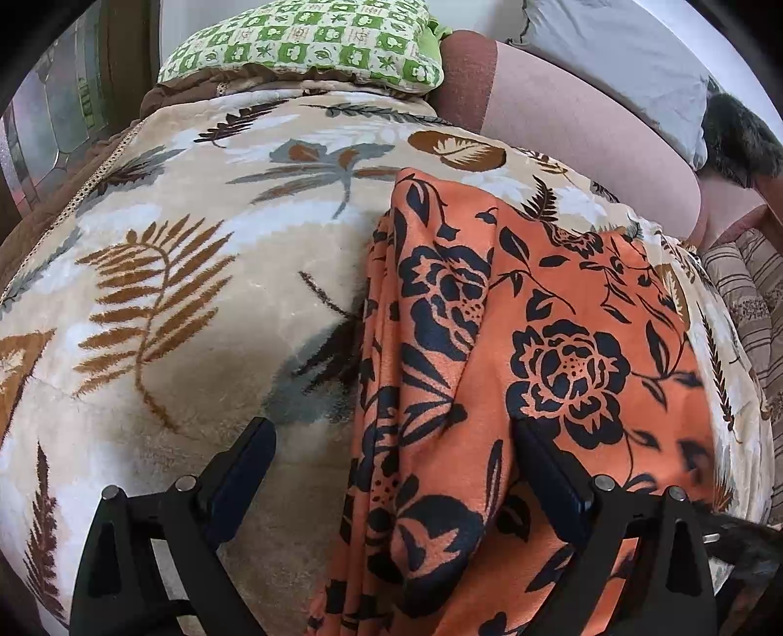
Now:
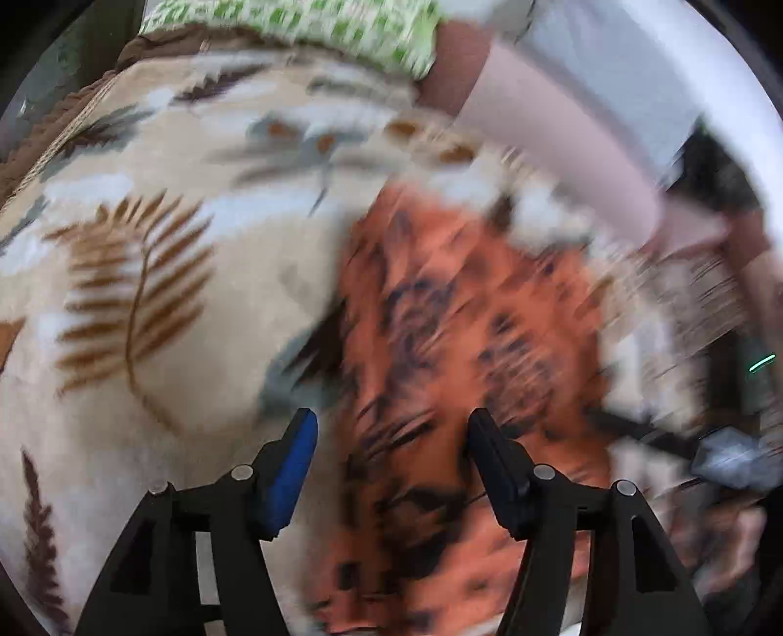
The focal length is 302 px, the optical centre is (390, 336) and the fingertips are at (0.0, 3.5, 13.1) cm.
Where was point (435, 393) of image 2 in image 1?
[459, 380]
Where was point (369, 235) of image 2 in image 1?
[388, 224]
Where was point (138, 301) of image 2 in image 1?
[156, 309]
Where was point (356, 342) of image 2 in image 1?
[369, 331]
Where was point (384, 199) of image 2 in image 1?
[398, 181]
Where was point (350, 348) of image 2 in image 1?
[365, 339]
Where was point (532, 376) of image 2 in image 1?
[586, 360]
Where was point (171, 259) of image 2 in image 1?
[191, 270]
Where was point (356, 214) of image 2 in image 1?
[381, 213]
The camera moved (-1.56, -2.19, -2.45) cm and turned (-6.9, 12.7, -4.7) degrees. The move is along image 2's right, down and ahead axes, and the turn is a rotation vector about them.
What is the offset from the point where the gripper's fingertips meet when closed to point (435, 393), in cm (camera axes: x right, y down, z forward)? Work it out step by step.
In image 1: (459, 380)
Lens distortion: small
Corrected for the turn = (459, 380) rotated by (6.9, -12.7, 4.7) degrees = (388, 345)
Shift in y = 345 - 393 = -48 px
Pixels from centre = 345 - 336 = 9 px
Depth = (focal length * move down - pixels from centre * move ahead) / shift = (302 * (-2.19) - 9 * (-2.45)) / (-48) = (-661.38 - (-22.05)) / (-48) = -639.33 / (-48) = 13.3 cm
Right of the camera = (x - centre x) * depth / focal length = (435 - 390) * 13.3 / 302 = 2.0 cm
Down from the camera = (y - centre y) * depth / focal length = (393 - 336) * 13.3 / 302 = 2.5 cm
From the fingertips = (right, down, depth) - fingertips = (2.0, 2.5, 13.3) - (0.0, 3.5, 13.1) = (2.0, -1.0, 0.2) cm
Between the fingers? maybe
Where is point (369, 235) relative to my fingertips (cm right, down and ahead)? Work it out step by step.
In image 1: (388, 224)
Lens distortion: small
Corrected for the turn = (388, 224) rotated by (6.9, -12.7, 4.7) degrees = (329, 174)
Shift in y = 174 - 235 = -61 px
Pixels from centre = 174 - 336 = -162 px
Depth = (focal length * move down - pixels from centre * move ahead) / shift = (302 * (-2.19) - (-162) * (-2.45)) / (-61) = (-661.38 - 396.9) / (-61) = -1058.28 / (-61) = 17.3 cm
Right of the camera ~ -1.3 cm
Down from the camera ~ -6.1 cm
From the fingertips = (right, down, depth) - fingertips = (-1.3, -6.1, 17.3) - (0.0, 3.5, 13.1) = (-1.3, -9.6, 4.2) cm
Between the fingers? no
